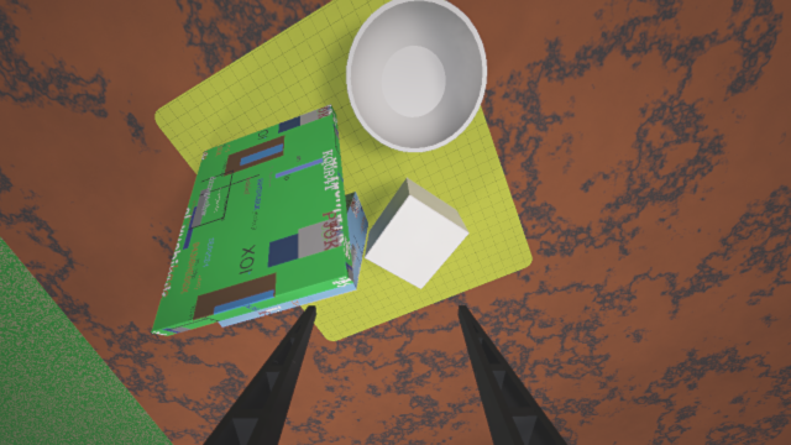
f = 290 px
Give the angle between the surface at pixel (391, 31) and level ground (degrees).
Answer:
About 53 degrees
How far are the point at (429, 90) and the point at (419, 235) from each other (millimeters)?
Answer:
About 120 mm
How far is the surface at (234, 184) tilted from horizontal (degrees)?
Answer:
About 57 degrees
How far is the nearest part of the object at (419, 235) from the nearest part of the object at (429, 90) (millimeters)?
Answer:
About 30 mm
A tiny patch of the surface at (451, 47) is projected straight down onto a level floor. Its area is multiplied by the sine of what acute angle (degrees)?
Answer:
About 40 degrees
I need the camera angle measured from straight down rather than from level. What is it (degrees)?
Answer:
About 24 degrees
